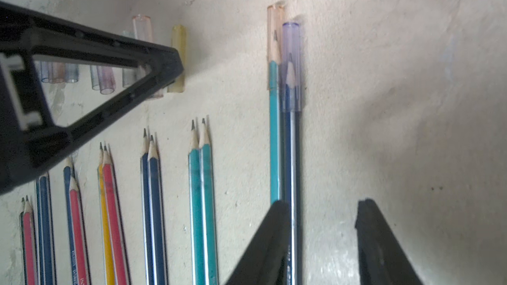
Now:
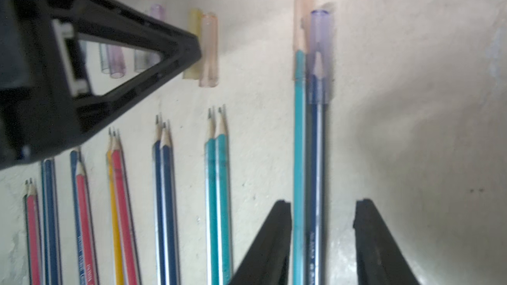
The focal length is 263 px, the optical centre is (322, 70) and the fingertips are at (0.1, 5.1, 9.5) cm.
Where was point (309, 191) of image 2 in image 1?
[285, 196]
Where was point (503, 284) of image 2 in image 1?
[464, 276]
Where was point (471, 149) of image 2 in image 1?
[430, 149]
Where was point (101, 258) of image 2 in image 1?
[93, 271]
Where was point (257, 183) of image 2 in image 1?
[238, 190]
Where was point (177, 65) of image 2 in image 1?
[155, 82]
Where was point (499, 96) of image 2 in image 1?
[454, 98]
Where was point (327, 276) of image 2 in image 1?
[304, 278]
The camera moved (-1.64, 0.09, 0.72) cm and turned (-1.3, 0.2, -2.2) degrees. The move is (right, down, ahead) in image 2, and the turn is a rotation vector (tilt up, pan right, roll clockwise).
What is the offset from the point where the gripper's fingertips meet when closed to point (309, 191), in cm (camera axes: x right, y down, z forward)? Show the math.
Same point in image 1: (285, 196)
Lens distortion: small
Corrected for the turn = (285, 196) rotated by (1.3, -0.2, 2.2) degrees = (280, 187)
Disparity in x = 280 − 309 = -29 px
Pixels from centre = 280 − 322 = -42 px
Depth = (focal length × move right − pixels from centre × move ahead) / disparity = (263 × (-1.64) − (-42) × 0.72) / (-29) = (-431.32 − (-30.24)) / (-29) = -401.08 / (-29) = 13.8 cm
Right of the camera ≈ -0.7 cm
Down from the camera ≈ 5.9 cm
From the fingertips = (right, down, depth) − fingertips = (-0.7, 5.9, 13.8) − (0.1, 5.1, 9.5) = (-0.8, 0.8, 4.3) cm
Between the fingers? no
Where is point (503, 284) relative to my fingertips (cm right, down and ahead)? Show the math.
Same point in image 1: (464, 276)
Lens distortion: small
Corrected for the turn = (464, 276) rotated by (1.3, -0.2, 2.2) degrees = (453, 271)
Disparity in x = 453 − 503 = -50 px
Pixels from centre = 453 − 322 = 131 px
Depth = (focal length × move right − pixels from centre × move ahead) / disparity = (263 × (-1.64) − 131 × 0.72) / (-50) = (-431.32 − 94.32) / (-50) = -525.64 / (-50) = 10.5 cm
Right of the camera ≈ 7.3 cm
Down from the camera ≈ 8.0 cm
From the fingertips = (right, down, depth) − fingertips = (7.3, 8.0, 10.5) − (0.1, 5.1, 9.5) = (7.2, 2.9, 1.0) cm
Between the fingers? no
